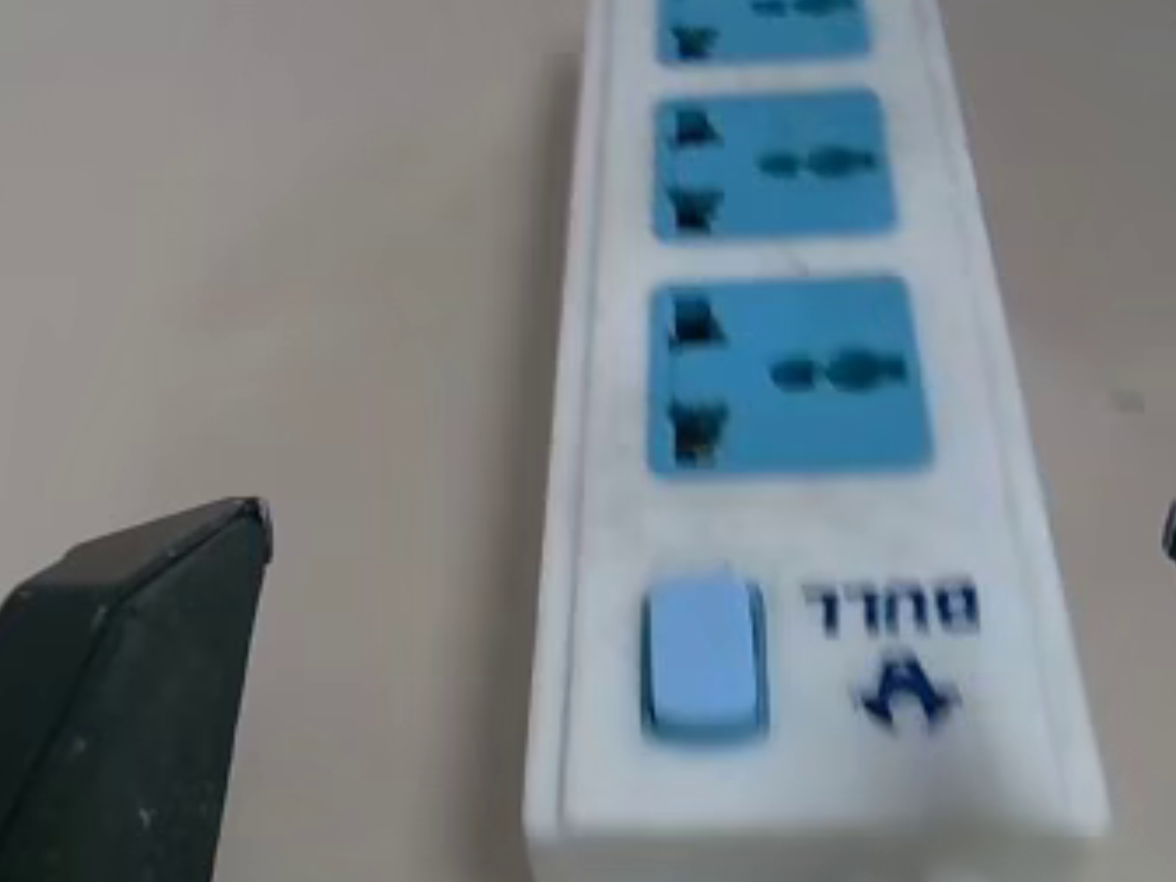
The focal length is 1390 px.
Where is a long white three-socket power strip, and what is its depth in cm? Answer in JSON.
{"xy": [813, 722], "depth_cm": 13.7}
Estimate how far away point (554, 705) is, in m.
0.14
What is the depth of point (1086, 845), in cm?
13.0
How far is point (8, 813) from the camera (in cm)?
6.3
